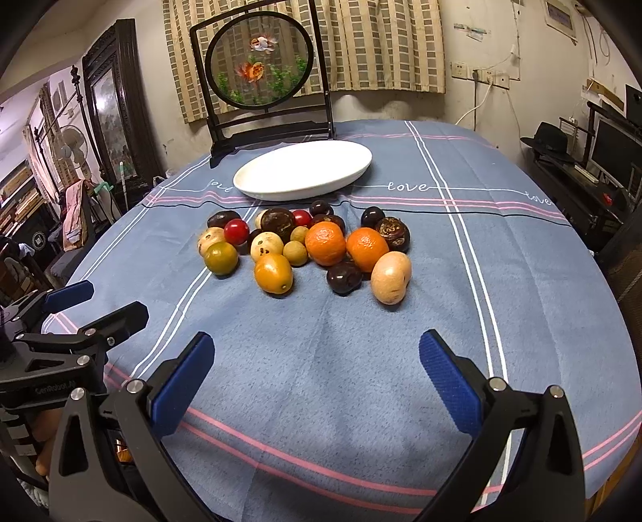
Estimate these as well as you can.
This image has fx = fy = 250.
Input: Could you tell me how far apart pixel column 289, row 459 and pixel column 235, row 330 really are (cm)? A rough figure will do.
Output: 13
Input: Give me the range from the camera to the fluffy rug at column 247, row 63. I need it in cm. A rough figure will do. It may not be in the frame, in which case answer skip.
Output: skip
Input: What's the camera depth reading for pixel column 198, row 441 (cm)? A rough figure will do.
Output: 13
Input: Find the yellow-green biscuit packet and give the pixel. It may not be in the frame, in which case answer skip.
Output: skip
